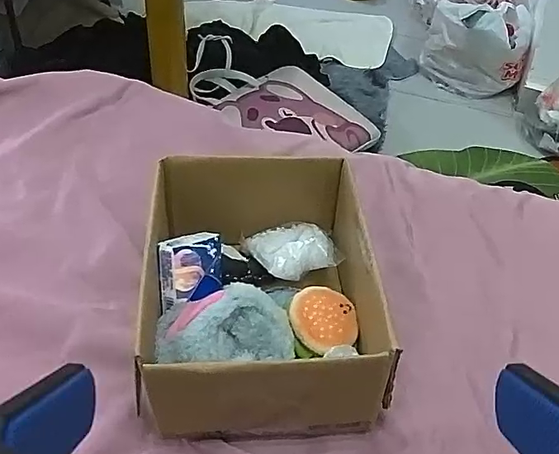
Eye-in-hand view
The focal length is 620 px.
Who is nearer to the camera, the little burger-looking squishy at x=323, y=319 or the surface at x=483, y=68?
the little burger-looking squishy at x=323, y=319
Is it the case that the surface at x=326, y=171 is closer to the camera than the fluffy grey-blue plush at x=222, y=333? Reply YES or NO.
NO
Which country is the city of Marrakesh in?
Morocco
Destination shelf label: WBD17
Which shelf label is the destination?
The destination shelf label is WBD17.
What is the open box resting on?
It's resting on a pink cloth.
What's the z-distance of the small blue carton at x=189, y=269 from the camera (mm)?
429 mm
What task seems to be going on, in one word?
Packing
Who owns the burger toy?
Can't tell from the photo.
Tell me how far into the scene the cardboard box at x=263, y=399 sits, measured from the camera. In mm, please.
362 mm
